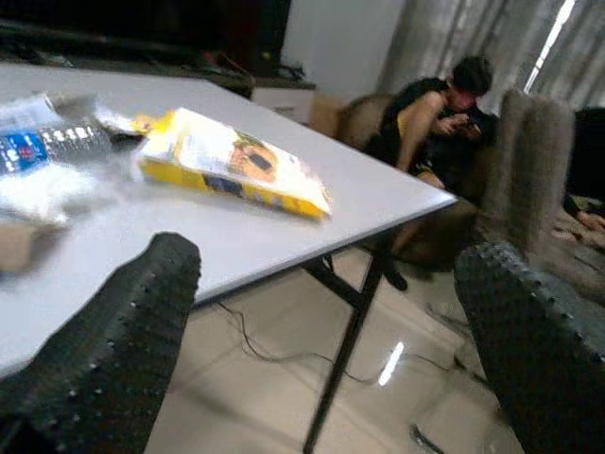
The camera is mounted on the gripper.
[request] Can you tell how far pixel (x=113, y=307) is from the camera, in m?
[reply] 0.063 m
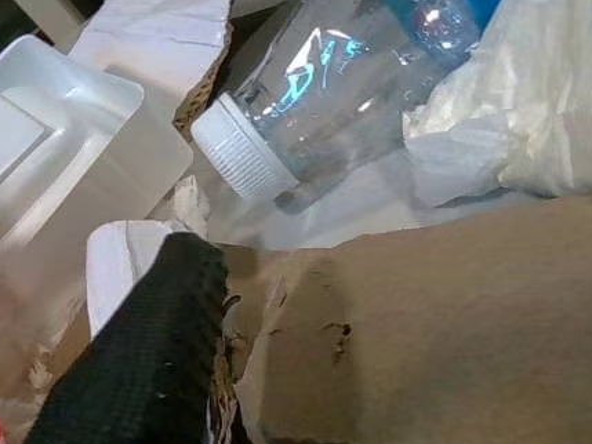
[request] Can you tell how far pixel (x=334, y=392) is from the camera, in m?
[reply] 0.103 m
